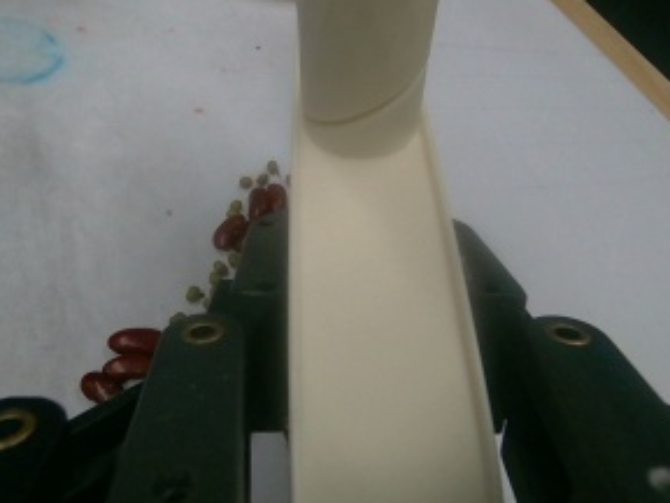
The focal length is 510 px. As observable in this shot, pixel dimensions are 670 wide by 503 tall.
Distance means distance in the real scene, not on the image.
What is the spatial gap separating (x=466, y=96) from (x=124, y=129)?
7.40 inches

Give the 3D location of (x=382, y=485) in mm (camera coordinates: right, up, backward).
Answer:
(6, -29, -63)

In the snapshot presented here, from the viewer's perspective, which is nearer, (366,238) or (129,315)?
(366,238)

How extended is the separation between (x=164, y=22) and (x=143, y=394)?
24.1cm

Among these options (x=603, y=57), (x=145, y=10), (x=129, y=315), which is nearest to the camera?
(x=129, y=315)

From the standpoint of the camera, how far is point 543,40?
366 millimetres

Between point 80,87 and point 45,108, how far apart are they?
1.9cm

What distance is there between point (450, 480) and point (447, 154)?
0.207 meters

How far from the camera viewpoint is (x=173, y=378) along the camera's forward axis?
0.063m

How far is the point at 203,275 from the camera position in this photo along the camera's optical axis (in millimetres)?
171

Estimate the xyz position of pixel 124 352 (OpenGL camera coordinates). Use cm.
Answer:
(-6.2, -3.0, -14.7)

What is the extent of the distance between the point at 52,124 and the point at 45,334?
0.090 metres

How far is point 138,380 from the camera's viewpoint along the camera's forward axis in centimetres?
14.6

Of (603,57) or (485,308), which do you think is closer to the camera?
(485,308)

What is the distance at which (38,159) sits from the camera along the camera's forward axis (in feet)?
0.586

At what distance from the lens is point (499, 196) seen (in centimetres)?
24.4

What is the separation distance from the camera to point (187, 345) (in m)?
0.069

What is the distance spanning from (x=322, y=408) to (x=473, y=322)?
0.091 feet

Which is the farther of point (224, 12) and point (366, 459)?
point (224, 12)

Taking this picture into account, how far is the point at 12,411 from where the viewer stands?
0.060 metres

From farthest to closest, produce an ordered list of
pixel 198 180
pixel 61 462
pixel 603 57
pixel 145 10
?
1. pixel 603 57
2. pixel 145 10
3. pixel 198 180
4. pixel 61 462

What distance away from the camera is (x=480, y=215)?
0.232 meters

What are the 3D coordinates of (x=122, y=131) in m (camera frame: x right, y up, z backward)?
(-0.086, 0.048, -0.199)
